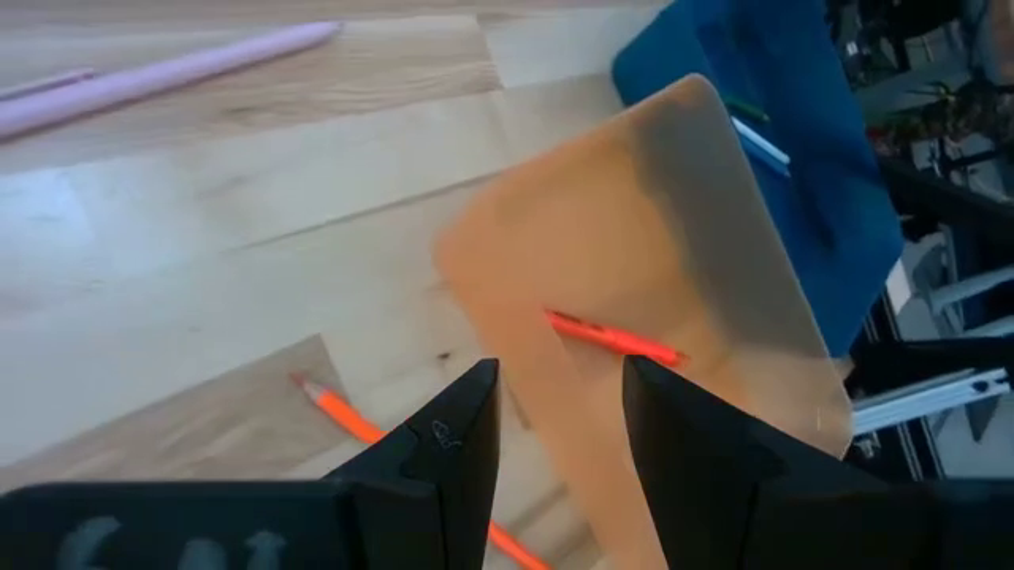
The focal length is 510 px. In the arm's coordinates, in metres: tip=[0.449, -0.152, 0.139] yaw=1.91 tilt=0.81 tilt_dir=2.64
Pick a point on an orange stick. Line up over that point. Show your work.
Orange stick: at (325, 398)
Where the gripper would land: (336, 376)
Error right in the image ~ -0.004 m
Error up in the image ~ -0.009 m
Image right, in the arm's axes = (cos(yaw), sin(yaw)) = (cos(1.91), sin(1.91)) = (-0.333, 0.943)
Image up, in the arm's axes = (-sin(yaw), cos(yaw)) = (-0.943, -0.333)
Move = error right * image right + error up * image up = -0.004 * (-0.333, 0.943) + (-0.009) * (-0.943, -0.333) = (0.010, -0.001) m
Target = tip + move = (0.449, -0.152) + (0.010, -0.001) = (0.459, -0.153) m
Distance to move = sqrt(0.010**2 + (-0.001)**2) = 0.010 m
Lined up to begin with (within 0.02 m)? 0.010 < 0.02, so yes
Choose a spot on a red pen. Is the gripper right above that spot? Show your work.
Red pen: at (621, 341)
Where the gripper would land: (336, 376)
Error right in the image ~ 0.165 m
Error up in the image ~ 0.019 m
Image right, in the arm's axes = (cos(yaw), sin(yaw)) = (cos(1.91), sin(1.91)) = (-0.333, 0.943)
Image up, in the arm's axes = (-sin(yaw), cos(yaw)) = (-0.943, -0.333)
Move = error right * image right + error up * image up = 0.165 * (-0.333, 0.943) + 0.019 * (-0.943, -0.333) = (-0.073, 0.149) m
Target = tip + move = (0.449, -0.152) + (-0.073, 0.149) = (0.376, -0.003) m
Distance to move = sqrt((-0.073)**2 + 0.149**2) = 0.166 m
Lined up (within 0.02 m)? 0.166 >= 0.02, so no
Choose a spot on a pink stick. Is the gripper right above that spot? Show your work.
Pink stick: at (54, 105)
Where the gripper would land: (336, 376)
Error right in the image ~ -0.100 m
Error up in the image ~ 0.092 m
Image right, in the arm's axes = (cos(yaw), sin(yaw)) = (cos(1.91), sin(1.91)) = (-0.333, 0.943)
Image up, in the arm's axes = (-sin(yaw), cos(yaw)) = (-0.943, -0.333)
Move = error right * image right + error up * image up = -0.100 * (-0.333, 0.943) + 0.092 * (-0.943, -0.333) = (-0.053, -0.125) m
Target = tip + move = (0.449, -0.152) + (-0.053, -0.125) = (0.396, -0.277) m
Distance to move = sqrt((-0.053)**2 + (-0.125)**2) = 0.136 m
Lined up (within 0.02 m)? 0.136 >= 0.02, so no
